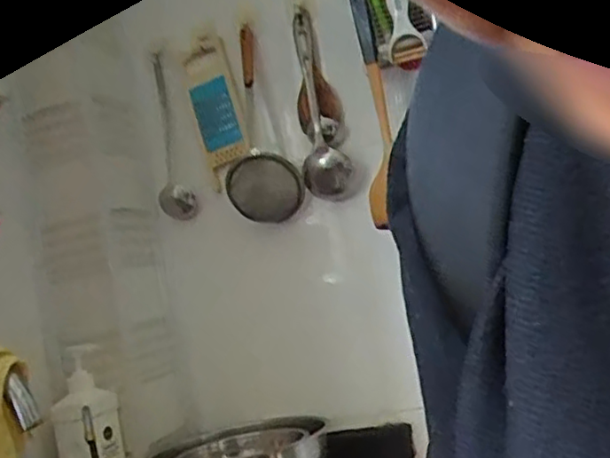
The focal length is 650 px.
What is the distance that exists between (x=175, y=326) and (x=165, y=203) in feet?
0.782

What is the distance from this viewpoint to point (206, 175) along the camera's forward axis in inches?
52.66

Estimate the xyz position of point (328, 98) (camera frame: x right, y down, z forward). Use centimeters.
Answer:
(4.3, -24.2, 121.0)

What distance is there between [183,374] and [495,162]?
108.8 centimetres

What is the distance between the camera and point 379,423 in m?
1.163

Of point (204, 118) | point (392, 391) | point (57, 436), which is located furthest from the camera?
point (204, 118)

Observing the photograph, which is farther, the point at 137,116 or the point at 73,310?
the point at 137,116

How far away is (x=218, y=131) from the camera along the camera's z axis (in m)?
1.292

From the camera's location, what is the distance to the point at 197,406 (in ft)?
4.148

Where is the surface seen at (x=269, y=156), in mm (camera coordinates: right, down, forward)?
(-67, -138, 1245)

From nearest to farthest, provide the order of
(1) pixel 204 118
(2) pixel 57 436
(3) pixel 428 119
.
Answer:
(3) pixel 428 119 → (2) pixel 57 436 → (1) pixel 204 118

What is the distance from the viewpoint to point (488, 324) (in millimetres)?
230

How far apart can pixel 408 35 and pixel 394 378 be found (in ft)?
1.968

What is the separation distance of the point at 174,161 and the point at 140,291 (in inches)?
10.88

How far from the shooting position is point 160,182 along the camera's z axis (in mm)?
1355

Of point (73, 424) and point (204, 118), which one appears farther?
point (204, 118)

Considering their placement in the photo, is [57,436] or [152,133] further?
[152,133]

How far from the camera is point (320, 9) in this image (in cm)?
124.6

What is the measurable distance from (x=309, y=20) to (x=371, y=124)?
9.15 inches

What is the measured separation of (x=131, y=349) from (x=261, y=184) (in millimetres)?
372

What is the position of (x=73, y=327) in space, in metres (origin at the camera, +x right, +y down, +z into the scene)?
(-0.432, 0.184, 1.217)

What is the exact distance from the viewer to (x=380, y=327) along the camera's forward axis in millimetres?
1209

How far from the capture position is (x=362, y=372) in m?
1.175
